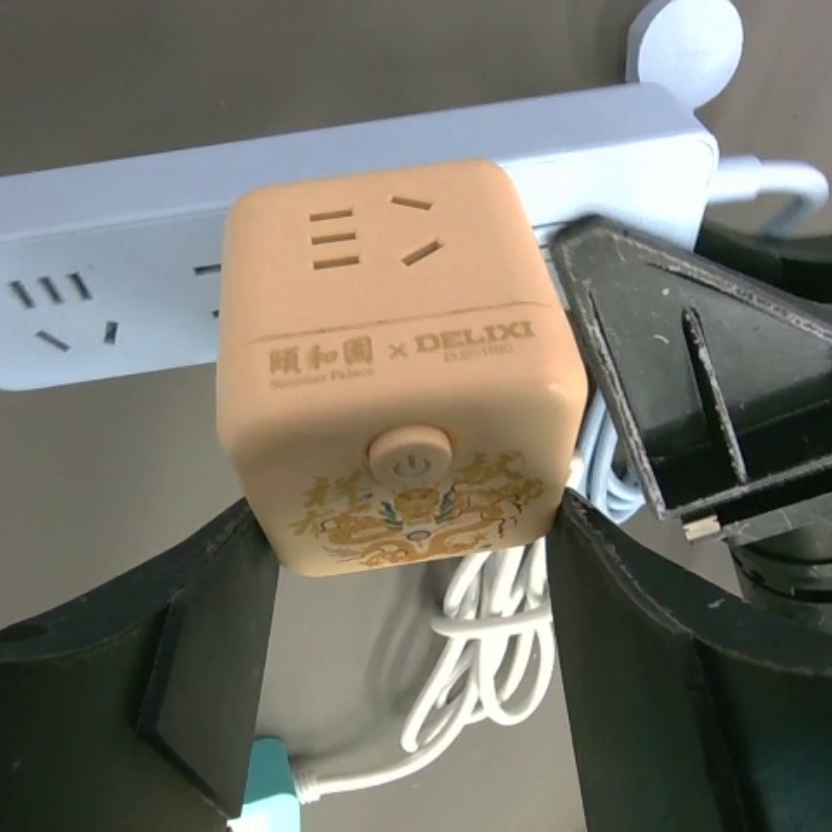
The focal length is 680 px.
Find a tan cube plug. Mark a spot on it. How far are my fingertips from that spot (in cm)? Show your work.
Where the fingertips would meet: at (411, 504), depth ≈ 14.9 cm
Tan cube plug: at (404, 382), depth ≈ 9.6 cm
Ahead = object depth - fingertip depth = 9.6 - 14.9 = -5.3 cm
Right of the fingertips ≈ -0.1 cm
Down from the fingertips ≈ -2.4 cm
Straight-line distance = √(ahead² + right² + down²) = √((-5.3)² + (-0.1)² + (-2.4)²) = 5.8 cm
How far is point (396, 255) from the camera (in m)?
0.110
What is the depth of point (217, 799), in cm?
10.0
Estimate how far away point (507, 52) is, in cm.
23.5
